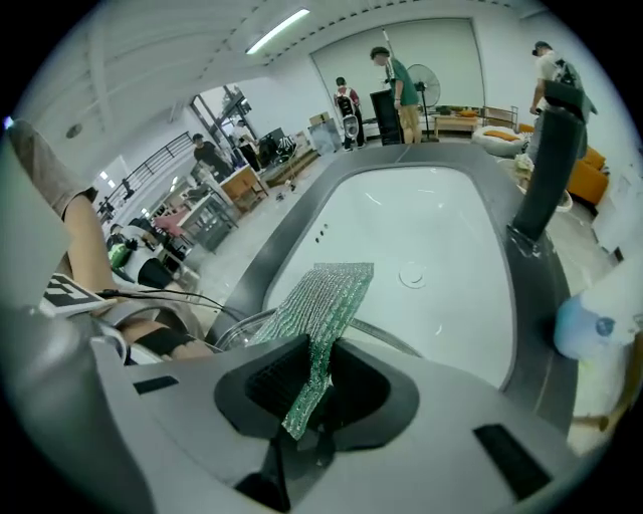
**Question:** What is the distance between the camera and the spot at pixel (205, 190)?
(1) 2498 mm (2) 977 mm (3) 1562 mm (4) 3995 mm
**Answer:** (1) 2498 mm

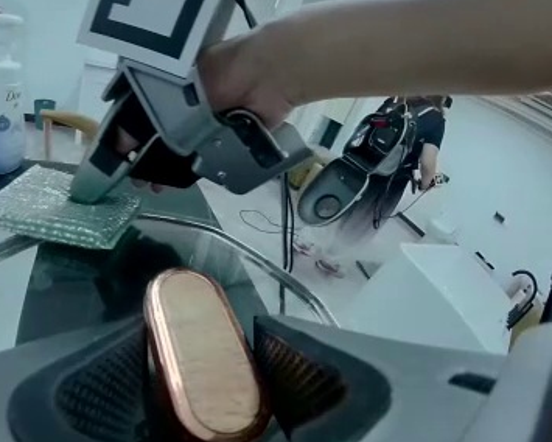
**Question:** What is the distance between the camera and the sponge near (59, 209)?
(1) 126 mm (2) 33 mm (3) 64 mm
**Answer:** (1) 126 mm

